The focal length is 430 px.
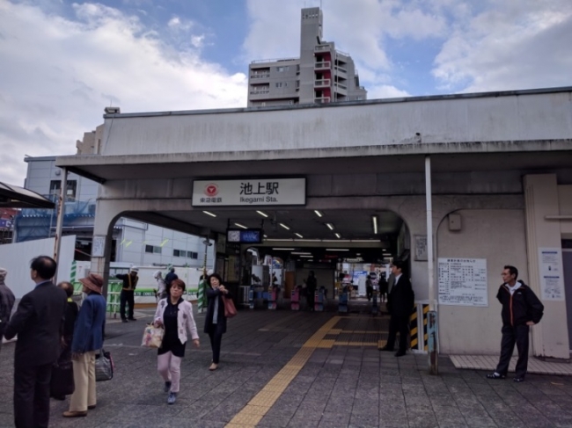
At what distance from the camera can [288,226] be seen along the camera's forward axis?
50.1 ft

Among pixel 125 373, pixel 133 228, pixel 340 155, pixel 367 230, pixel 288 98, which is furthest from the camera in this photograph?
pixel 288 98

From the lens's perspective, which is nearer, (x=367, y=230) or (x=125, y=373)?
(x=125, y=373)

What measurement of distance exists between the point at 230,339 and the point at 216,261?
23.2ft

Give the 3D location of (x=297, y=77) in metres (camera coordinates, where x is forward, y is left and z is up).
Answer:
(67.88, -1.86, 21.34)

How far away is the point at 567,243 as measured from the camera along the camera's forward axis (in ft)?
27.3

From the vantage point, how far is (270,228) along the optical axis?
640 inches

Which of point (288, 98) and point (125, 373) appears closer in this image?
point (125, 373)

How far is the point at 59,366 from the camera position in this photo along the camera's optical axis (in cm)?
464

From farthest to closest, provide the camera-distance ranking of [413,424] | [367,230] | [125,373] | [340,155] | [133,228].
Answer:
[133,228] > [367,230] > [340,155] > [125,373] > [413,424]

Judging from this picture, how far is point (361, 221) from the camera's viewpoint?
43.3ft

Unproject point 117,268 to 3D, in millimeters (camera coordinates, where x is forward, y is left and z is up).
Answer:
(21766, 8455, -2737)

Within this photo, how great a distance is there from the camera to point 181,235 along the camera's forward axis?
42.8 meters

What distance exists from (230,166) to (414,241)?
4.03 metres

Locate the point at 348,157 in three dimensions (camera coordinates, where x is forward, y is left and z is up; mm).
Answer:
(7875, -1126, 1022)

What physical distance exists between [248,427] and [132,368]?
10.5 ft

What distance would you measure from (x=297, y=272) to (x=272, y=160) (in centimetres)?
1986

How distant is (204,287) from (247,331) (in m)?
5.36

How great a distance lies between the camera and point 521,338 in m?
6.45

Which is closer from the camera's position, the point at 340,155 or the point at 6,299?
the point at 6,299

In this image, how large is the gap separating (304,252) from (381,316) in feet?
30.0

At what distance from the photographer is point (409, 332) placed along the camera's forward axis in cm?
860

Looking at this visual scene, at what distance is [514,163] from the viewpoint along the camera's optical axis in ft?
26.2
